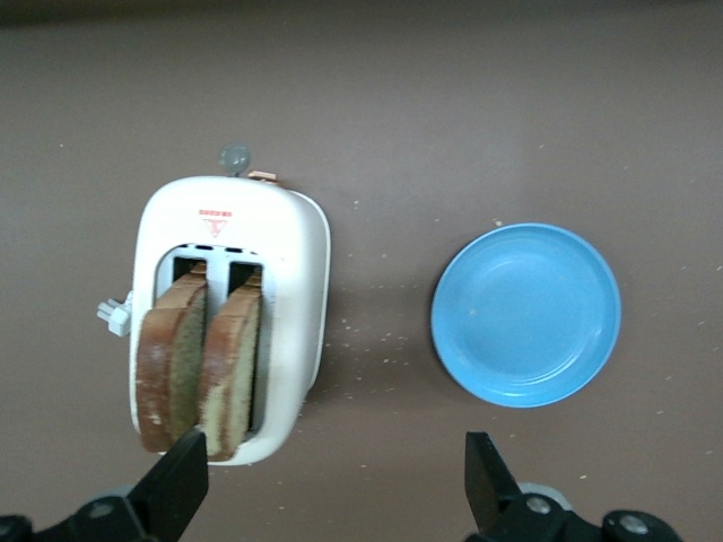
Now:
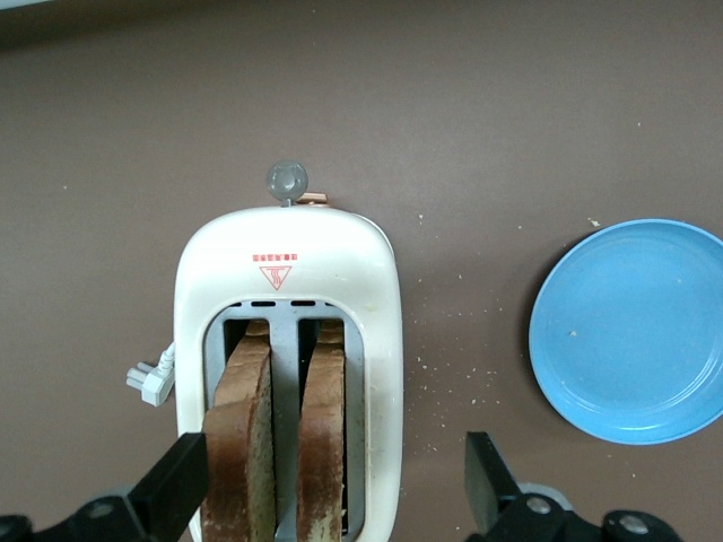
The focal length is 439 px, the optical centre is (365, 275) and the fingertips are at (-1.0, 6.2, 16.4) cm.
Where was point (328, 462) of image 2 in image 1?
[225, 349]
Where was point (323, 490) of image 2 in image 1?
[219, 367]
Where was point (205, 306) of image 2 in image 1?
[159, 246]
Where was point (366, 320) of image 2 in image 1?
[279, 267]
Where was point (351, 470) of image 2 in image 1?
[259, 382]
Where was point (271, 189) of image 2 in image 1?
[221, 163]
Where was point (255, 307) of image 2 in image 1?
[198, 250]
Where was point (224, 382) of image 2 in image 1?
[165, 295]
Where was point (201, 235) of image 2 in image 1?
[162, 191]
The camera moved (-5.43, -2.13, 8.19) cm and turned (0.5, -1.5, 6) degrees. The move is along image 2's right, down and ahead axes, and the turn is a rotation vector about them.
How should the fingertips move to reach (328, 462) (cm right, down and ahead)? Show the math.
Same point in image 1: (225, 349)
Lens distortion: small
Corrected for the turn = (225, 349) rotated by (-0.5, 1.5, -6) degrees = (246, 366)
Disparity in y = 366 - 462 = -96 px
Pixels from centre = 366 - 275 = 91 px
Depth = (focal length * move down - pixels from centre * move ahead) / disparity = (439 * (-2.13) - 91 * 8.19) / (-96) = (-935.07 - 745.29) / (-96) = -1680.36 / (-96) = 17.5 cm
Right of the camera = (x - centre x) * depth / focal length = (328 - 365) * 17.5 / 439 = -1.5 cm
Down from the camera = (y - centre y) * depth / focal length = (462 - 275) * 17.5 / 439 = 7.5 cm
Offset = (right, down, depth) - fingertips = (-1.5, 7.5, 17.5) - (-1.0, 6.2, 16.4) = (-0.5, 1.3, 1.1) cm
Is that point where the fingertips would close? maybe
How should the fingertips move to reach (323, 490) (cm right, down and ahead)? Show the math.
Same point in image 1: (219, 367)
Lens distortion: small
Corrected for the turn = (219, 367) rotated by (-0.5, 1.5, -6) degrees = (242, 384)
Disparity in y = 384 - 490 = -106 px
Pixels from centre = 384 - 275 = 109 px
Depth = (focal length * move down - pixels from centre * move ahead) / disparity = (439 * (-2.13) - 109 * 8.19) / (-106) = (-935.07 - 892.71) / (-106) = -1827.78 / (-106) = 17.2 cm
Right of the camera = (x - centre x) * depth / focal length = (323 - 365) * 17.2 / 439 = -1.6 cm
Down from the camera = (y - centre y) * depth / focal length = (490 - 275) * 17.2 / 439 = 8.4 cm
Offset = (right, down, depth) - fingertips = (-1.6, 8.4, 17.2) - (-1.0, 6.2, 16.4) = (-0.6, 2.2, 0.8) cm
Is that point where the fingertips would close? no
